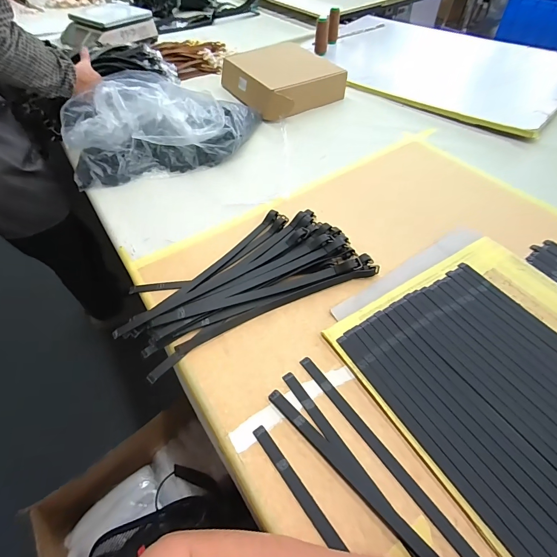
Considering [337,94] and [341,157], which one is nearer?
[341,157]

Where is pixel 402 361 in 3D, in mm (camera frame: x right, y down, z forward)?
(181, 121, 469)

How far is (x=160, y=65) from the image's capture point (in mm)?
1043

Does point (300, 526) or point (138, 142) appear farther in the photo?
point (138, 142)

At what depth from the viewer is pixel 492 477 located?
382 mm

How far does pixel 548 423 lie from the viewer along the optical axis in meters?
0.414

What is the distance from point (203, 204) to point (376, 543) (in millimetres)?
654

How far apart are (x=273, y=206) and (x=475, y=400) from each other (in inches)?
19.48

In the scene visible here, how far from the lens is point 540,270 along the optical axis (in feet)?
1.957

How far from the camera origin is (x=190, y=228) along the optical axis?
0.672 meters

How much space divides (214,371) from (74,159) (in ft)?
2.409

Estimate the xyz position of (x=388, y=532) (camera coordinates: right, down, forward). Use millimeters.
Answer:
(121, 278, 353)

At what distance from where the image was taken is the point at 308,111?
3.199ft

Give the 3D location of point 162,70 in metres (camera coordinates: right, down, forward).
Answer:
(-0.376, -0.675, 1.040)

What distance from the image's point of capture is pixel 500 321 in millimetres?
512

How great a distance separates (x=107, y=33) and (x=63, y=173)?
713mm

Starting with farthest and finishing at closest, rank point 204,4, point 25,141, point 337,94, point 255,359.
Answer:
point 204,4
point 337,94
point 25,141
point 255,359

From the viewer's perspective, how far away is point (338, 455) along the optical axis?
0.402 metres

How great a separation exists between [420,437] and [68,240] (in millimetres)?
1077

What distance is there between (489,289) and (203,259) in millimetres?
505

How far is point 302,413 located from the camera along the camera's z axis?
16.94 inches

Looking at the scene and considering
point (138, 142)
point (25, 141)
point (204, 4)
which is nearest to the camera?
point (138, 142)

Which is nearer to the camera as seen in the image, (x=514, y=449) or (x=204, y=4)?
(x=514, y=449)
